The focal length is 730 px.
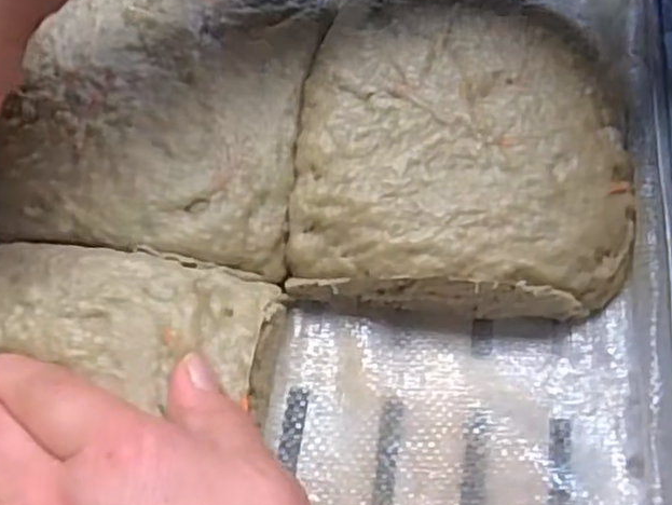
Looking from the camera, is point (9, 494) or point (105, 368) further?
point (105, 368)

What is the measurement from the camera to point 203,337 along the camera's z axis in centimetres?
26.2

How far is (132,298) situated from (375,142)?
104 mm

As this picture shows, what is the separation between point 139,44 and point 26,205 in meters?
0.080

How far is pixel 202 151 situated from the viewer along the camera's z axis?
0.286 meters

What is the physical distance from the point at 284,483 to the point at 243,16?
0.653ft

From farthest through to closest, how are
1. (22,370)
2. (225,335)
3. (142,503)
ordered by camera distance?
(225,335)
(22,370)
(142,503)

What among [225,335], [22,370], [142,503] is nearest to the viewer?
[142,503]

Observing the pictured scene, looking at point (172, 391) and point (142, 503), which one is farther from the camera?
point (172, 391)

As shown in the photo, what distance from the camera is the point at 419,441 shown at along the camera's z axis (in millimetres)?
273

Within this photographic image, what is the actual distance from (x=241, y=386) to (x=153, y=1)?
175mm

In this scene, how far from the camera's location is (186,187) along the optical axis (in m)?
0.280

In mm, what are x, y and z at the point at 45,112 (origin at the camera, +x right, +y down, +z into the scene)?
(-112, -55, 294)

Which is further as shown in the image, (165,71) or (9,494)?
(165,71)

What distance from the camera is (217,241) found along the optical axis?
278mm

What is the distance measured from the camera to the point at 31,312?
0.261 m

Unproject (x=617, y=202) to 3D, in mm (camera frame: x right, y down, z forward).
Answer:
(112, -20, 278)

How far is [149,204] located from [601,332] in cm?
18.2

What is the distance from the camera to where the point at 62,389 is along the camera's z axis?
0.748ft

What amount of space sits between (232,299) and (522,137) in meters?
0.127

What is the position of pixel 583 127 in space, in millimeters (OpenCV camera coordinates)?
(100, -50, 282)

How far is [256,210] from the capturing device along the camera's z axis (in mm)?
281

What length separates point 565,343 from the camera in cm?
28.5
